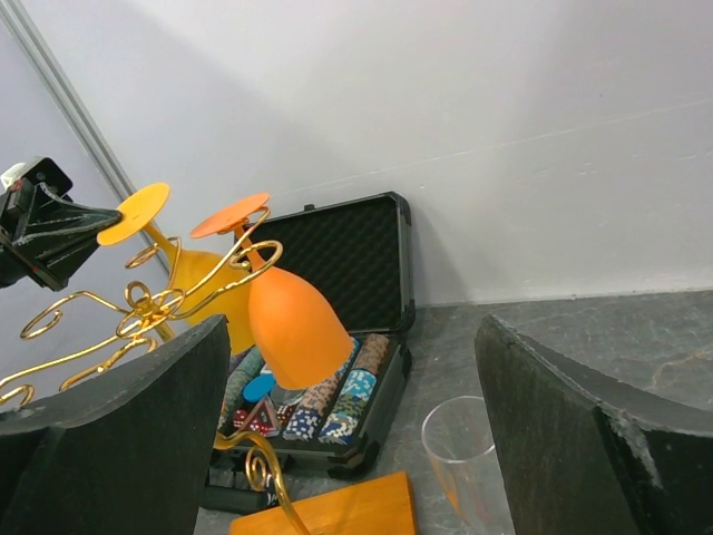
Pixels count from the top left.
1. Need depth of the point at (267, 59) from the camera. In m, please.
0.716m.
2. Tell me which of the point at (552, 159) and the point at (113, 509) is more distant from the lens.
The point at (552, 159) is more distant.
3. Please report the distance between the lens and the point at (3, 22). In m, please.
Somewhere near 0.822m.
4. So is the point at (466, 157) further from the camera than 1m, would you say? Answer yes or no.
No.
5. Let me check the distance from the point at (552, 159) to the point at (3, 22). In m, please.
The distance is about 0.925m.
6. Which one is less deep in the scene, the point at (486, 489) or the point at (514, 269)?
Pretty sure it's the point at (486, 489).
7. How far do you reckon the point at (113, 509) is from the point at (466, 157) in m?
About 0.658m, straight-line.
